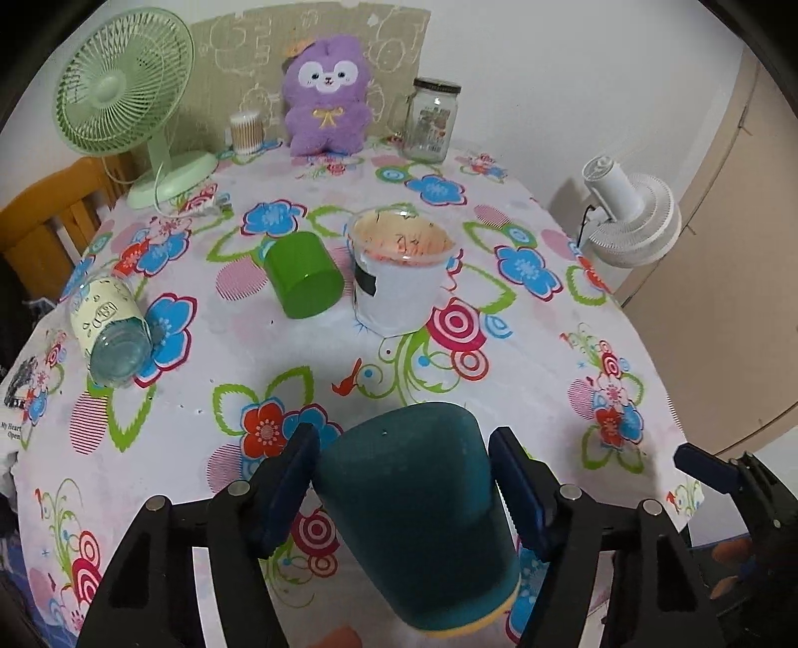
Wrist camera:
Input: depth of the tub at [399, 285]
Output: 192 millimeters.
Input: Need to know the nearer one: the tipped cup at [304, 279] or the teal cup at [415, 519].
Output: The teal cup.
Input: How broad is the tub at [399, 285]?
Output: 61 millimeters.
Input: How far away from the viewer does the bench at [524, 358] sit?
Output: 239 millimeters.
